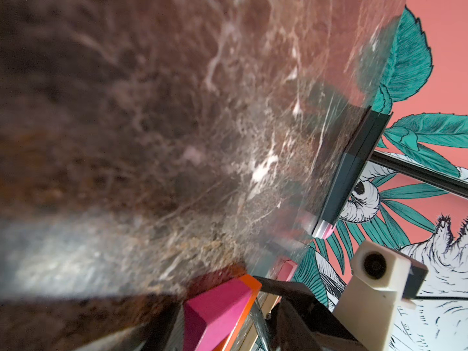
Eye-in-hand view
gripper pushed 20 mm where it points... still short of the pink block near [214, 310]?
No.
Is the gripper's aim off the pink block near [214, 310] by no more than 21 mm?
Yes.
